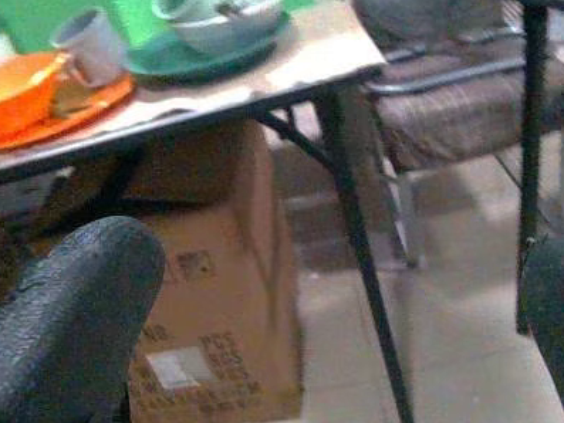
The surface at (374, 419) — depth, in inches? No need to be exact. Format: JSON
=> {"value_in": 39}
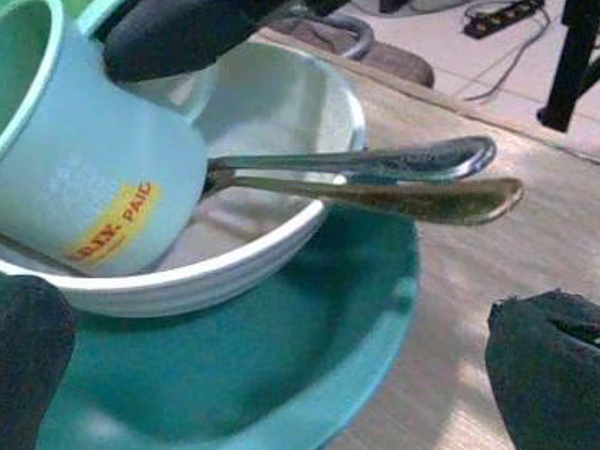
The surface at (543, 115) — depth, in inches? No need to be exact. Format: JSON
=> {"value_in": 28}
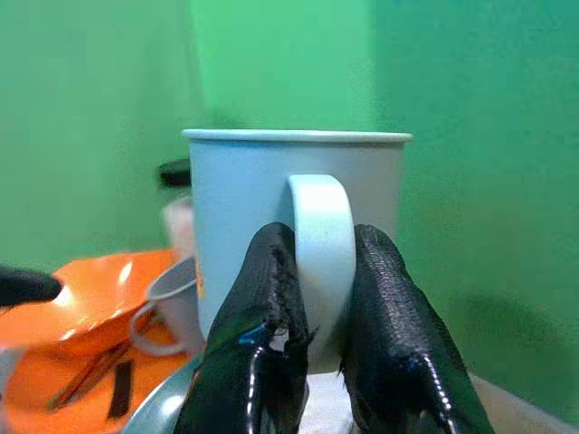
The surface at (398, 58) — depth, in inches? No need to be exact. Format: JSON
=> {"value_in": 10}
